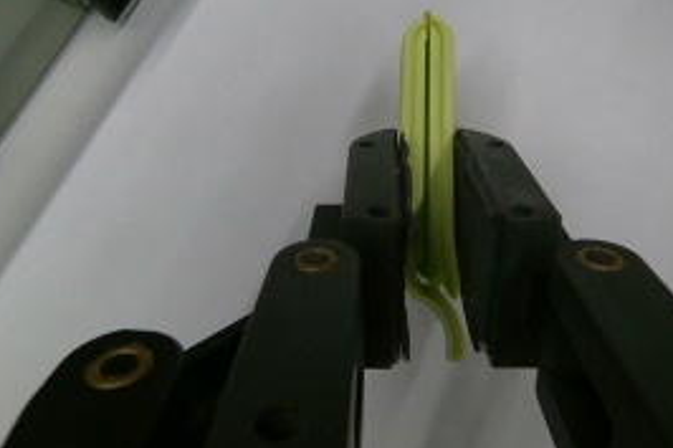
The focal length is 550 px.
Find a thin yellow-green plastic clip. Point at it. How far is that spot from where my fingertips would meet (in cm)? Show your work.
Where the fingertips would meet: pixel (436, 213), depth ≈ 11.4 cm
Thin yellow-green plastic clip: pixel (428, 69), depth ≈ 9.6 cm
Ahead = object depth − fingertip depth = 9.6 − 11.4 = -1.8 cm
Right of the fingertips ≈ -0.3 cm
Down from the fingertips ≈ -2.6 cm
Total distance = √(ahead² + right² + down²) = √((-1.8)² + (-0.3)² + (-2.6)²) = 3.2 cm
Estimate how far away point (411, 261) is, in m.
0.094
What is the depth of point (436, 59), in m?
0.096
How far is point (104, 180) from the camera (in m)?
0.131
